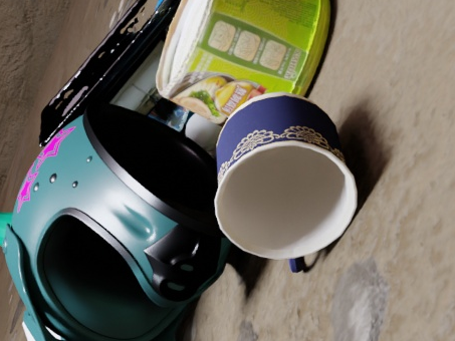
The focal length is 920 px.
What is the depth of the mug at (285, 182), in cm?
60.8
